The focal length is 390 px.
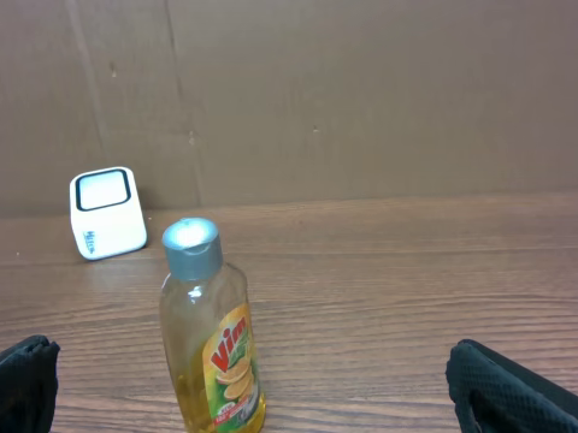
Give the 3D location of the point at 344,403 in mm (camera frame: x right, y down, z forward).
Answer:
(42, 141, 297)

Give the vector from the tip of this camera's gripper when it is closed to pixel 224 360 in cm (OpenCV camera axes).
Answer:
(-3.2, 5.1, 13.4)

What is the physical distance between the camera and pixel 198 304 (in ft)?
0.696

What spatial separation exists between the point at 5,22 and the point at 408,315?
0.666 meters

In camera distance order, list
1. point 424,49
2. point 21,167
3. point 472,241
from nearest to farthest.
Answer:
point 472,241 → point 424,49 → point 21,167

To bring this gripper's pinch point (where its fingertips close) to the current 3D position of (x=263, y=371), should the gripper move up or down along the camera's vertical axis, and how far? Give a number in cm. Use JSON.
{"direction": "down", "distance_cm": 9.6}

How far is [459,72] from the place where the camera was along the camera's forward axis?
550 millimetres

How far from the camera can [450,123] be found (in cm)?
58.2

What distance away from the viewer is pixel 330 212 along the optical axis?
59.9 centimetres

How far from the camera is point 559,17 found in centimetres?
51.6

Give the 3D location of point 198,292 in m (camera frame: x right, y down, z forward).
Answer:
(-0.050, 0.042, 0.212)

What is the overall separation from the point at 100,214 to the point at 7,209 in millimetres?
323

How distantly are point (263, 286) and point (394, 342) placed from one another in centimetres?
15.2

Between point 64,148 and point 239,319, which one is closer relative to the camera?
point 239,319

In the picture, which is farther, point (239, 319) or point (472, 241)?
point (472, 241)

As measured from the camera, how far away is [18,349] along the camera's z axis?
7.9 cm

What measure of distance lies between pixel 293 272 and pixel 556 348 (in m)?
0.252

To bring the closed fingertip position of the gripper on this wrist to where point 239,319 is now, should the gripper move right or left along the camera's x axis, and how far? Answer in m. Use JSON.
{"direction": "left", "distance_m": 0.023}

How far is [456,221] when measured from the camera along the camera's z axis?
545 mm

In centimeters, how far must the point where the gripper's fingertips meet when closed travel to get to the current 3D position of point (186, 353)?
14.3

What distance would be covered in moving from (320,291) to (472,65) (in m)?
0.379

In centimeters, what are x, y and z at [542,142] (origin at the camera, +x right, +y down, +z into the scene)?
(36.7, -10.8, 59.0)

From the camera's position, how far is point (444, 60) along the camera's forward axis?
0.543m

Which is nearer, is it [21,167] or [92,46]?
[92,46]

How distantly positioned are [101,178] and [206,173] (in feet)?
0.525

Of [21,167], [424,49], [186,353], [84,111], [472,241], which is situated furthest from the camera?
[21,167]

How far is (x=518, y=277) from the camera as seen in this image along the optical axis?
1.395 feet
